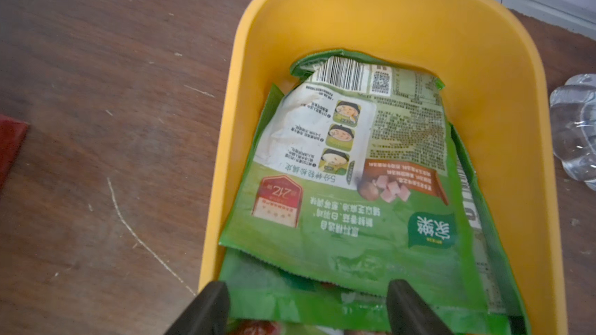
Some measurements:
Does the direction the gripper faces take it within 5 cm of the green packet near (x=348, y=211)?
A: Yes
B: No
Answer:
A: Yes
